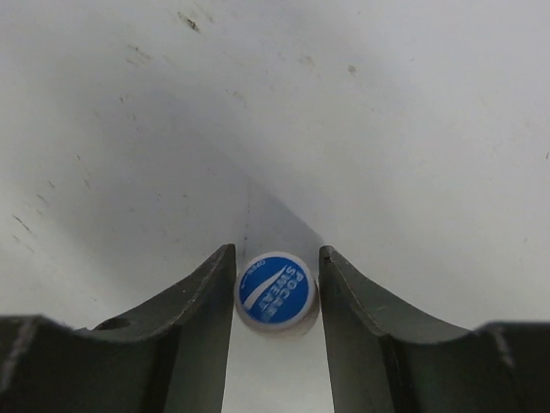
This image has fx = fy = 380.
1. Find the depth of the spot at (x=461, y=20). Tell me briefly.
14 centimeters, roughly.
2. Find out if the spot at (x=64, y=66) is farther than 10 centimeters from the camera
Yes.
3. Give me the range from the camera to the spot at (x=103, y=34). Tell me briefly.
14 centimeters.
